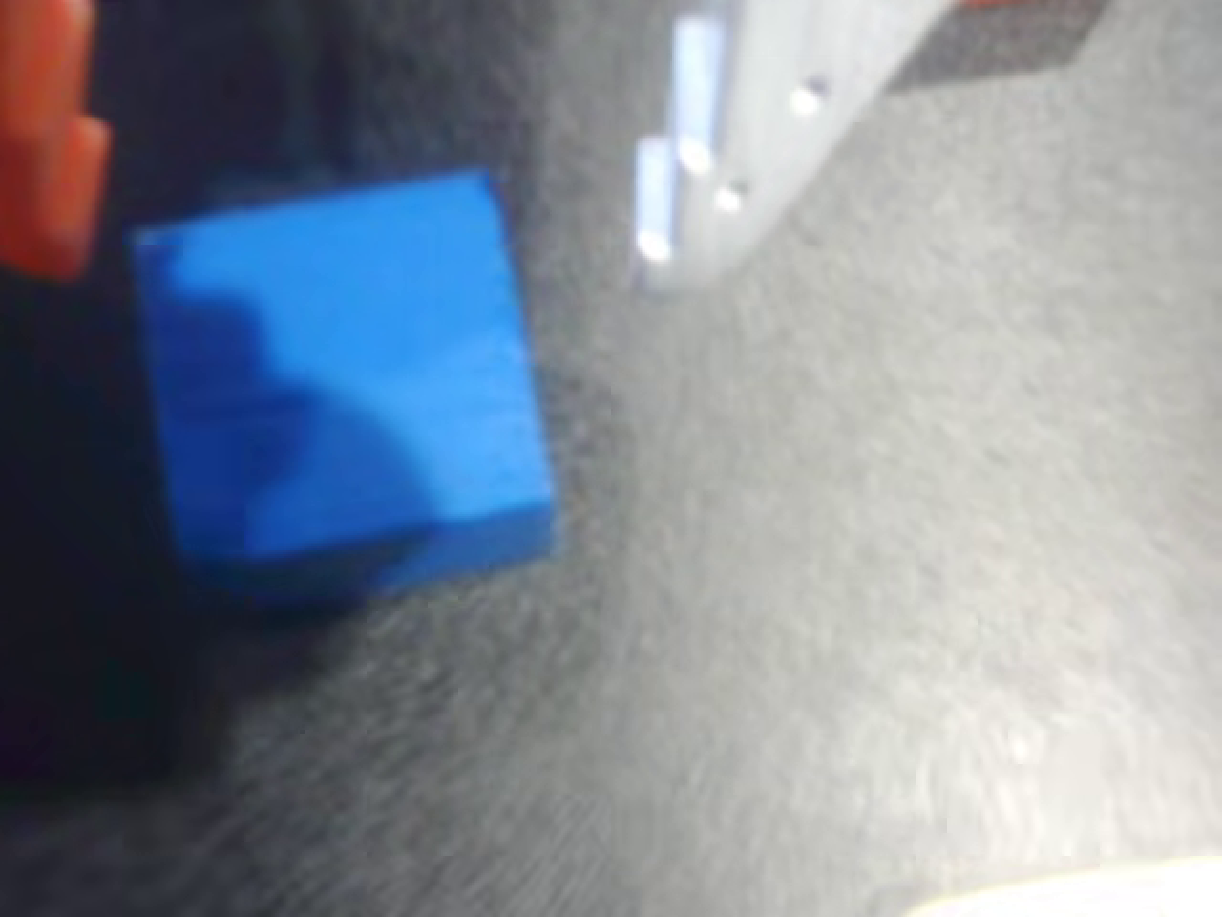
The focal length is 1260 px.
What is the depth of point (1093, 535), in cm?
13.5
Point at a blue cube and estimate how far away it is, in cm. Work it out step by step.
Position in the image: (350, 425)
Endpoints: (159, 427), (530, 364)
Size in the image = sqrt((530 - 159)**2 + (427 - 364)**2) = 376 px
True size ~ 3.2 cm
Depth = focal length * true size / size in the image = 1260 * 3.2 / 376 = 10.7 cm
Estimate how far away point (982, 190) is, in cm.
14.3
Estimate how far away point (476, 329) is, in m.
0.11
